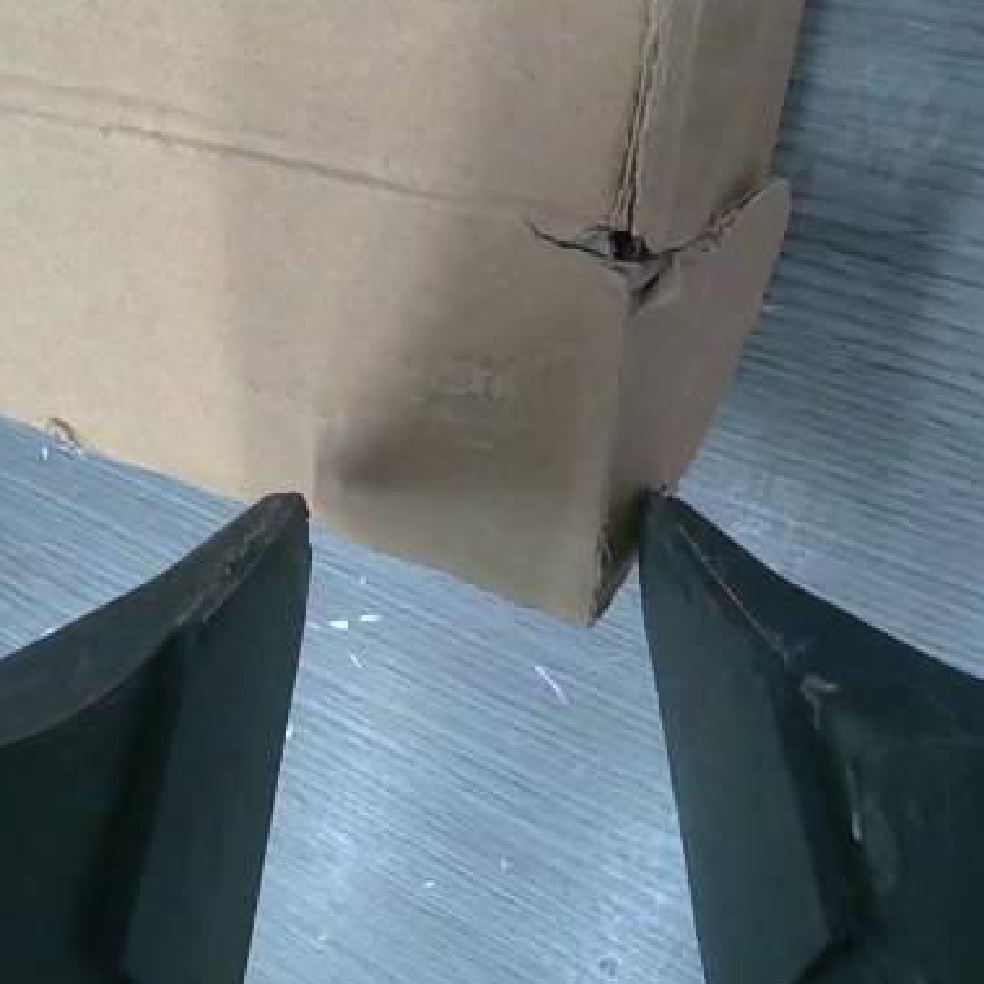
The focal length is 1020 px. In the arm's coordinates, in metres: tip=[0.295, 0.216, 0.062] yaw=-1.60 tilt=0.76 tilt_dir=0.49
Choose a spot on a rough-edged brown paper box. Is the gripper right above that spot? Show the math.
Rough-edged brown paper box: at (289, 118)
Spot straight below the gripper: (464, 510)
Offset right in the picture ≈ -0.017 m
Offset up in the picture ≈ 0.056 m
Picture right, in the arm's axes = (cos(yaw), sin(yaw)) = (cos(-1.60), sin(-1.60)) = (-0.029, -1.000)
Picture up, in the arm's axes = (-sin(yaw), cos(yaw)) = (1.000, -0.029)
Move = offset right * picture right + offset up * picture up = -0.017 * (-0.029, -1.000) + 0.056 * (1.000, -0.029) = (0.056, 0.015) m
Goal = tip + move = (0.295, 0.216) + (0.056, 0.015) = (0.351, 0.231) m
Length of the move = sqrt(0.056^2 + 0.015^2) = 0.058 m
Lined up (within 0.02 m)? 0.058 >= 0.02, so no
